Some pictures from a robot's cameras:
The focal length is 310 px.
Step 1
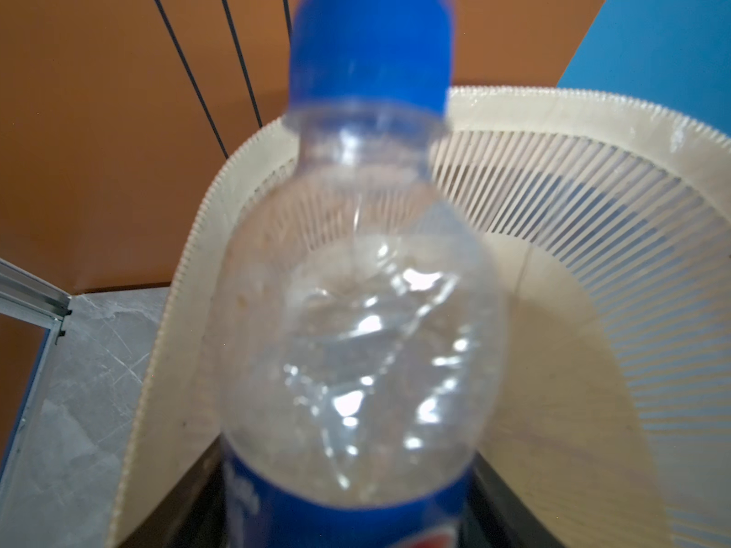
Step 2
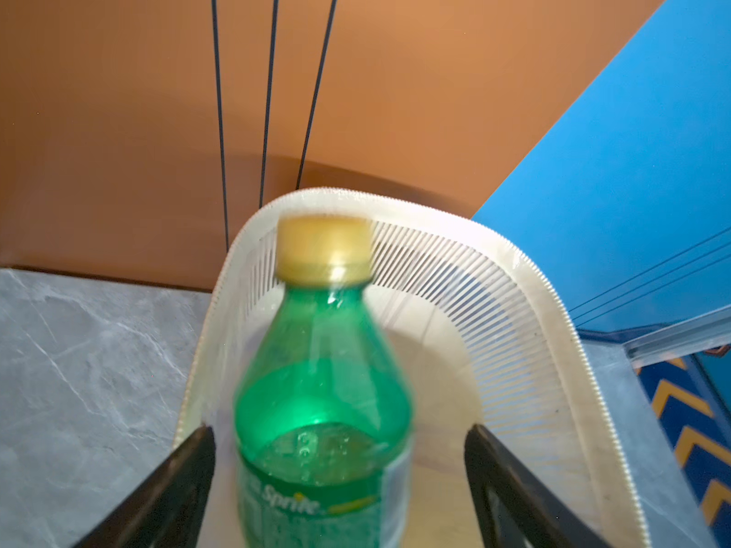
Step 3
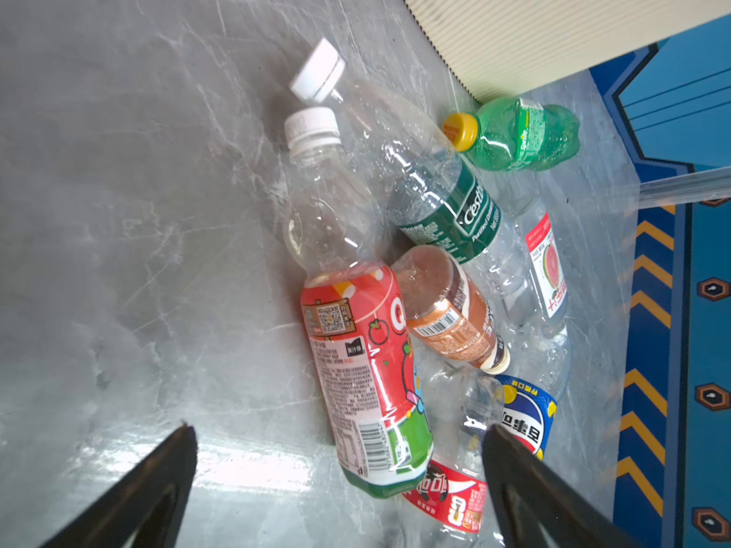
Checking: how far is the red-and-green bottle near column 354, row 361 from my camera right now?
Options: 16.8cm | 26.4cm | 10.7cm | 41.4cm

16.8cm

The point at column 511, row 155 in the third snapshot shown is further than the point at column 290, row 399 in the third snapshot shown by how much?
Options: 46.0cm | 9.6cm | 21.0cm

9.6cm

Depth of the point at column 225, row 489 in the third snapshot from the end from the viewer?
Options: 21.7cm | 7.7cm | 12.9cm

7.7cm

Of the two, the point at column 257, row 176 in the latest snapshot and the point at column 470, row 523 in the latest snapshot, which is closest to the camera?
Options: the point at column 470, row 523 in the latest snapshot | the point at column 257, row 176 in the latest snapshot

the point at column 257, row 176 in the latest snapshot

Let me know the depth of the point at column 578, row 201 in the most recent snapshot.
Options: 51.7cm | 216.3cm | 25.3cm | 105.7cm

51.7cm

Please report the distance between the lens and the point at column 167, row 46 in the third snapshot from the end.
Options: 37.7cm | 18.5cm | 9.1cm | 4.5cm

18.5cm

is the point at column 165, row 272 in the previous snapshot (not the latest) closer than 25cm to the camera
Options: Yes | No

No

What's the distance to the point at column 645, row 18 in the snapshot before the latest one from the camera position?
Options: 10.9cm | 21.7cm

21.7cm

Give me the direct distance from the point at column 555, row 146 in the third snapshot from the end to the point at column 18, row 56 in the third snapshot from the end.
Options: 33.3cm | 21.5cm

33.3cm

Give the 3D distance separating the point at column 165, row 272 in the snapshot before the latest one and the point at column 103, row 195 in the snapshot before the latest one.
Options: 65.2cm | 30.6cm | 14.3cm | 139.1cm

14.3cm

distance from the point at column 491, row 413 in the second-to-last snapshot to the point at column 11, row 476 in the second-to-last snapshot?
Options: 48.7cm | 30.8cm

48.7cm

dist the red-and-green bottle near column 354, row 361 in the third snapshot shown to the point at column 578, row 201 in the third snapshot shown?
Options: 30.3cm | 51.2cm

51.2cm

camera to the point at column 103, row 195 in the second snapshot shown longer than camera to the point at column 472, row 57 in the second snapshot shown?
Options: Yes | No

Yes

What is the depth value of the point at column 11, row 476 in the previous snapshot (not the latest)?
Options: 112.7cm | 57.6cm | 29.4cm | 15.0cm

29.4cm

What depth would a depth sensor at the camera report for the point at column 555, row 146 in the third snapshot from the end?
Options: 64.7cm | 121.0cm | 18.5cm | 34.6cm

18.5cm

